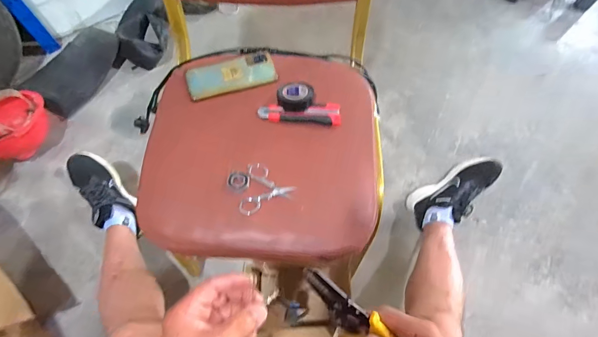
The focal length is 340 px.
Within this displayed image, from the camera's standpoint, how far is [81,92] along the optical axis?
115.7 cm

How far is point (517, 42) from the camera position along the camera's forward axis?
1212 mm

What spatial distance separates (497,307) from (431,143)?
1.609ft

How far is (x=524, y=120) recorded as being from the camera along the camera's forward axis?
3.640ft

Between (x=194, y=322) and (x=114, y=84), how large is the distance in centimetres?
108.3

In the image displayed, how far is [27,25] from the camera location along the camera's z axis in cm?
109.9

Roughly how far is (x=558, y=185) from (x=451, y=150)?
321 mm

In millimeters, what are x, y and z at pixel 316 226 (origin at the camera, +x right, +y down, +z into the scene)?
(27, 87, 509)

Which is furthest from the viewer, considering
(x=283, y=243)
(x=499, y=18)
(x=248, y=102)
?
(x=499, y=18)

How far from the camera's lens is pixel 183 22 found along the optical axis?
667 millimetres

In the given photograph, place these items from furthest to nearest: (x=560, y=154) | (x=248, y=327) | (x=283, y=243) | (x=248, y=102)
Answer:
(x=560, y=154)
(x=248, y=102)
(x=283, y=243)
(x=248, y=327)

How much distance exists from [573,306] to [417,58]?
34.08 inches

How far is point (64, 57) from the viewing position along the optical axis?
1.175 metres

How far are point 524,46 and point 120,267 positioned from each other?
1.427 meters

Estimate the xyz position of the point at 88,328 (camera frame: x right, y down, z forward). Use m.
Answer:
(-0.511, 0.389, 0.826)

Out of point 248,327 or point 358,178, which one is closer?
point 248,327

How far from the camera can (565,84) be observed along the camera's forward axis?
43.93 inches

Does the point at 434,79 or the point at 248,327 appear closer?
the point at 248,327

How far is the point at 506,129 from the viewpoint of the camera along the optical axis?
3.604ft

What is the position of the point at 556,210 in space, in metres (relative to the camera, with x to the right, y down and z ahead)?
(0.745, 0.122, 0.981)

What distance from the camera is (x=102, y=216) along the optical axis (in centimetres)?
81.4

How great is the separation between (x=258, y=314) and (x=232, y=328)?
2.8 cm

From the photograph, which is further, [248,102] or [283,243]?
[248,102]
